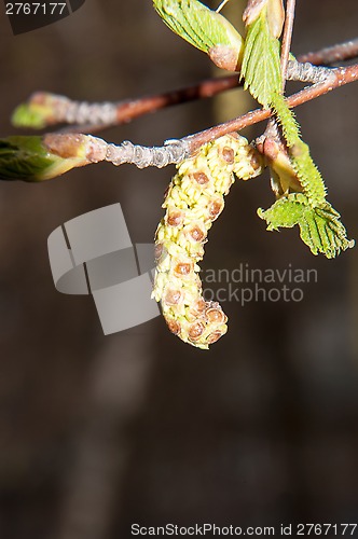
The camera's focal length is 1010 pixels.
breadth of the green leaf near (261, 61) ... 0.5 cm
